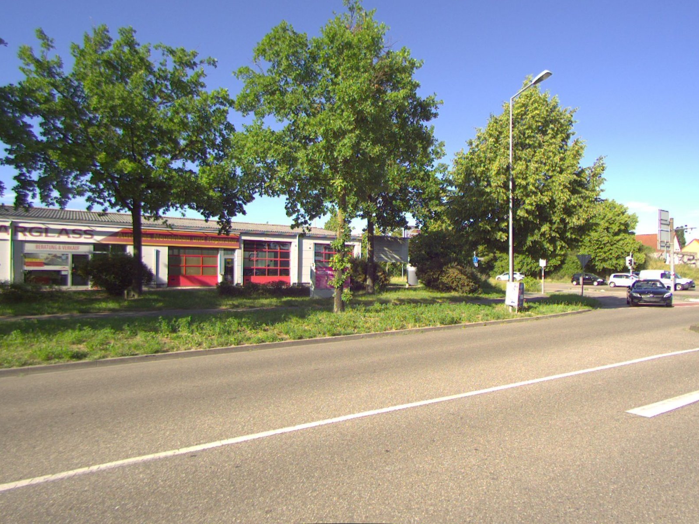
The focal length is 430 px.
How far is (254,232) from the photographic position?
107ft

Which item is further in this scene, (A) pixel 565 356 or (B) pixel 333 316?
(B) pixel 333 316

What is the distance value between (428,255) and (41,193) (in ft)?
80.0

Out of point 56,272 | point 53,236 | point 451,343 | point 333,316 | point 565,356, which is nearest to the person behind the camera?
point 565,356

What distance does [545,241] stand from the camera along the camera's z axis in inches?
710

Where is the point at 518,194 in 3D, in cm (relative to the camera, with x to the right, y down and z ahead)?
(675, -257, 1721)

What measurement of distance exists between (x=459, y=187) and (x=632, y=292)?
39.3 feet

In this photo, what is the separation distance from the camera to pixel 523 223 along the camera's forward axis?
800 inches

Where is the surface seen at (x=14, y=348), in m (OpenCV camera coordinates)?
(-6.19, 1.54, 7.96)

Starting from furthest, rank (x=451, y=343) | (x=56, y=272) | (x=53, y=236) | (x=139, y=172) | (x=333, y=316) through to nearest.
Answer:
(x=56, y=272) > (x=53, y=236) > (x=139, y=172) > (x=333, y=316) > (x=451, y=343)

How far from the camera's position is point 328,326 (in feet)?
35.7

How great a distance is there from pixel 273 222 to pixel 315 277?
814 inches

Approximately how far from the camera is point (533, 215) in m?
17.6

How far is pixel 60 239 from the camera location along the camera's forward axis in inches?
1024

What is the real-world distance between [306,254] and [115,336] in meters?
25.8

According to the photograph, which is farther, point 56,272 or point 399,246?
point 56,272

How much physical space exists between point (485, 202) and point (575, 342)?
817cm

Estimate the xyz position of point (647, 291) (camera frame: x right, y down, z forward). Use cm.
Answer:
(1568, 150, 2254)

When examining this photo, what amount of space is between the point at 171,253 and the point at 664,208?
4173cm

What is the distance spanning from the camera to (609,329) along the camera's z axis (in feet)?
39.5

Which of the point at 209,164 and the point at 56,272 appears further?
the point at 56,272

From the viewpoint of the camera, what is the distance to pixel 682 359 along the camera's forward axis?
25.1 feet

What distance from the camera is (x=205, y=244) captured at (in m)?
30.8
